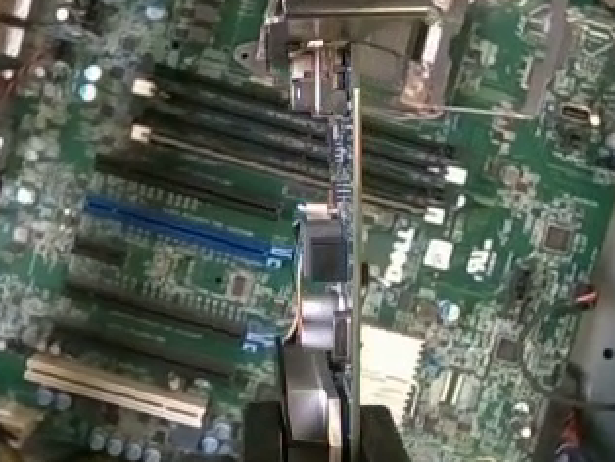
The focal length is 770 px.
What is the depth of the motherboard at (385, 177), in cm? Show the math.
Real span ≈ 28.8 cm
Edge pixels: (18, 85), (605, 233)
Span in pixels = √((605 − 18)² + (233 − 85)²) = 605 px
Distance = focal length × real span ÷ span in pixels = 770 × 28.8 ÷ 605 = 36.7 cm
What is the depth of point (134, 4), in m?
0.36
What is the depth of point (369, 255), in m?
0.37
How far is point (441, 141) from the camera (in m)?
0.36
